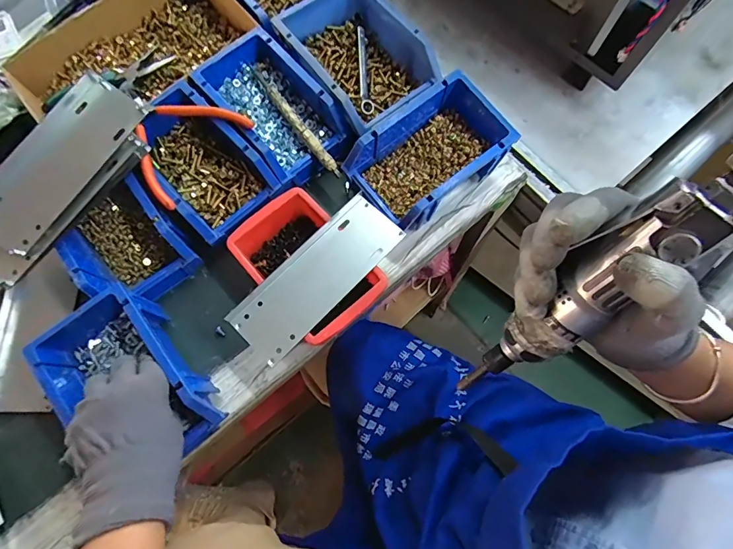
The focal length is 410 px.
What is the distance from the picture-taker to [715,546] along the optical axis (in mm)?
192

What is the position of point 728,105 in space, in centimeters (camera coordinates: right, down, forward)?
(47.8, -22.3, 54.4)

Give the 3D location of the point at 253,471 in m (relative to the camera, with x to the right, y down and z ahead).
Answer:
(-0.304, 0.528, 1.104)

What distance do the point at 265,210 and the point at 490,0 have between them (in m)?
0.431

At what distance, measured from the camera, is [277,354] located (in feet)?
1.243

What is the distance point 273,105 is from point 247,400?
333mm

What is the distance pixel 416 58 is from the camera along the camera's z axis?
0.475 meters

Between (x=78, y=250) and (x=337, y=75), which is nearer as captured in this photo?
(x=78, y=250)

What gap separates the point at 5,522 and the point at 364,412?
377 millimetres

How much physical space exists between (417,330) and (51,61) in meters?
0.991

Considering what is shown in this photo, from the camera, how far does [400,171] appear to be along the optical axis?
467 mm

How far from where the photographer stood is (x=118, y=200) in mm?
463

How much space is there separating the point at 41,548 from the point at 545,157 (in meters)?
0.687

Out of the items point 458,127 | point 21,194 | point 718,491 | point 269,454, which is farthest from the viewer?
point 269,454

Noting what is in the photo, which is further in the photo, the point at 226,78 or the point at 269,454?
the point at 269,454

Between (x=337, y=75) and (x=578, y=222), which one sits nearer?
(x=578, y=222)

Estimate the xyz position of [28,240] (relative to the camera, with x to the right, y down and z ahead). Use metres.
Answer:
(-0.309, -0.031, 0.377)

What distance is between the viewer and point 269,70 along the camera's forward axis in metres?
0.489

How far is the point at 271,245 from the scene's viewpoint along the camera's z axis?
0.460 metres

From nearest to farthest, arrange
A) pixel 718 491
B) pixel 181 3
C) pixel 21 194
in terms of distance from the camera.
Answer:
1. pixel 718 491
2. pixel 21 194
3. pixel 181 3

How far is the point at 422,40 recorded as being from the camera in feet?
1.485

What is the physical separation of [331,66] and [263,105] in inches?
4.02

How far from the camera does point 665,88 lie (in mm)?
550
